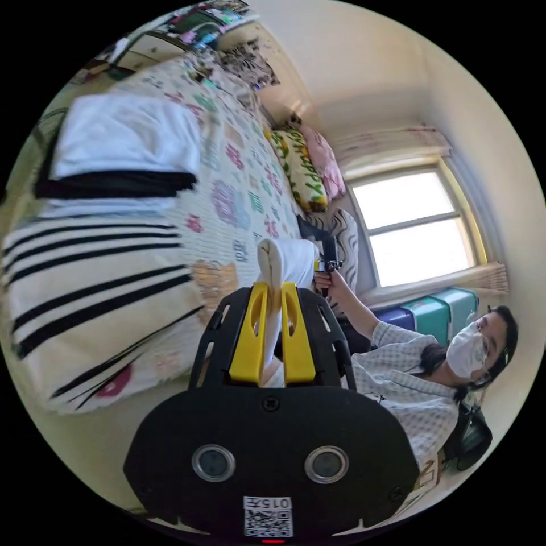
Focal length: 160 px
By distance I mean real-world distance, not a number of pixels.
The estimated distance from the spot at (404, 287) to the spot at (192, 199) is 1700 millimetres.
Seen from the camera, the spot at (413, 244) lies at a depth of 1407 millimetres.
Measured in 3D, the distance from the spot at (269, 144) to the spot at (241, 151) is 677 millimetres.
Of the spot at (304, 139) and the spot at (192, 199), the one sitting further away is the spot at (304, 139).
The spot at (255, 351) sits 71 millimetres from the camera.
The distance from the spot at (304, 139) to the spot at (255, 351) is 1906 millimetres.
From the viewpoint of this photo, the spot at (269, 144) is 1031 millimetres away.
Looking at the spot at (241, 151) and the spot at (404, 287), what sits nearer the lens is the spot at (241, 151).
